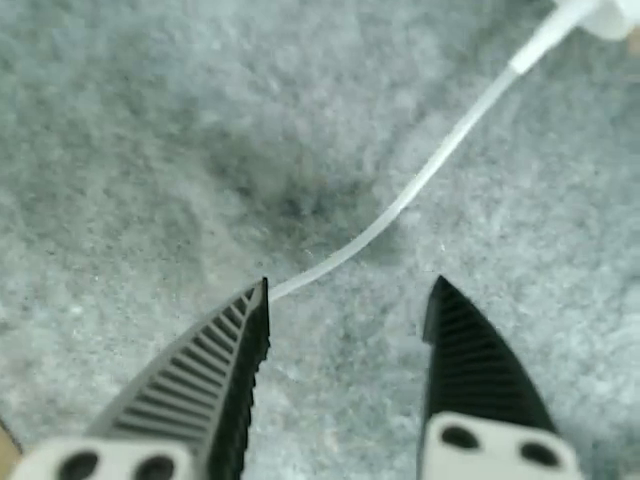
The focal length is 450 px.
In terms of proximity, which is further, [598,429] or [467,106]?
[598,429]

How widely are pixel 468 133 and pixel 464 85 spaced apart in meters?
0.01

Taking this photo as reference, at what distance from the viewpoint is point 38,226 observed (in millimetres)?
145

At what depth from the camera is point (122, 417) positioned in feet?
0.27

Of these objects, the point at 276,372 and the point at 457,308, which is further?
the point at 276,372

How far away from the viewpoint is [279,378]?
0.552ft

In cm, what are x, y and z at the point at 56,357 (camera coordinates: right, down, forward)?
(-9.7, 4.1, 16.8)

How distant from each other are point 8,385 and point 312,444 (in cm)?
12.0

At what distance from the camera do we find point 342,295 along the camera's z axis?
15.3 centimetres

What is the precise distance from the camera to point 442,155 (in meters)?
0.13

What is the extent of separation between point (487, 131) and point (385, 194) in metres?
0.03

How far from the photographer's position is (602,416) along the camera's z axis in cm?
17.3

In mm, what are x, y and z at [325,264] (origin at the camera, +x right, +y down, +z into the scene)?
(2, 6, 149)

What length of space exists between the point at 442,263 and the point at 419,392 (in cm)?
5.5

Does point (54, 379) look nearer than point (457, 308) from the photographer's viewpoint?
No

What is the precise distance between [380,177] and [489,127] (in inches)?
1.33

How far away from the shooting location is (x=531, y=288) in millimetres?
151

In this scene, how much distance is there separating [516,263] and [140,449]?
0.400 feet

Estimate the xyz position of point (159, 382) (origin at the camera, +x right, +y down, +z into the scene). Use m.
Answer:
(-0.032, 0.028, 0.092)

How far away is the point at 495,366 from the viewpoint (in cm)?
9.5

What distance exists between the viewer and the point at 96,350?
167 millimetres
